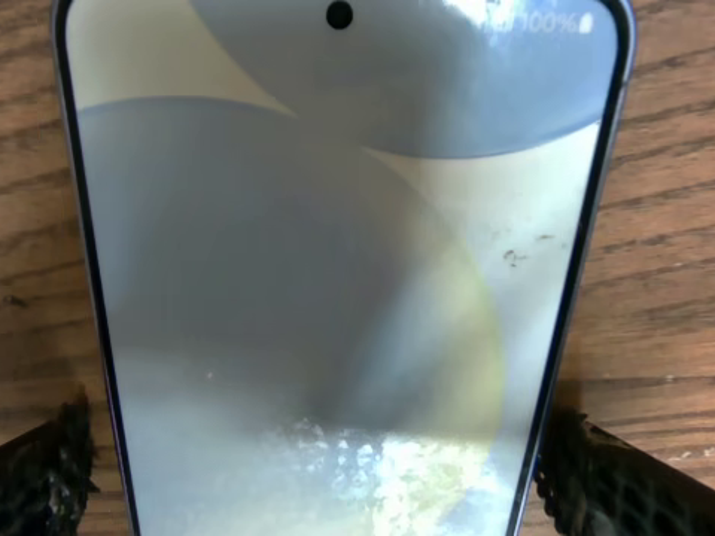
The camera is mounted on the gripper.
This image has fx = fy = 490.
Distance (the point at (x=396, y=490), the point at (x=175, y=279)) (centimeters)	5.8
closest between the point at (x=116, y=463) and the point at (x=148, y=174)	point at (x=148, y=174)
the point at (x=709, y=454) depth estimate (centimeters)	10.1
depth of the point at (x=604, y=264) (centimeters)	8.5
